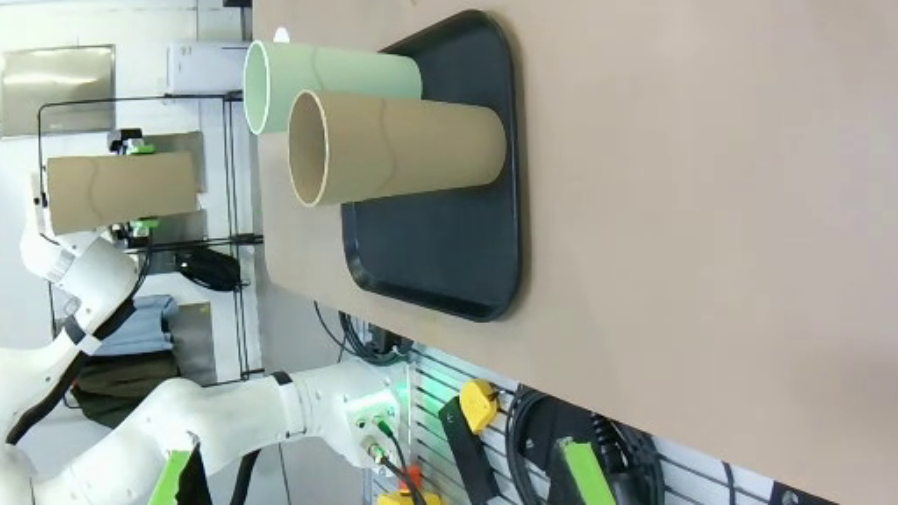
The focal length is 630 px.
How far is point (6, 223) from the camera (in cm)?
381.3
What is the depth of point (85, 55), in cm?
380.9
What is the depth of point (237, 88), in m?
4.117
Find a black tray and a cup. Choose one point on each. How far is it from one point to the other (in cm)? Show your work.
Black tray: pixel (442, 249), depth: about 60.1 cm
Cup: pixel (279, 72), depth: about 52.2 cm
Gap in the image plane: about 21.0 cm
Depth gap = 60.1 - 52.2 = 7.9 cm
Straight-line distance = sqrt(gap in the image plane^2 + depth gap^2) = sqrt(21.0^2 + 7.9^2) = 22.4 cm
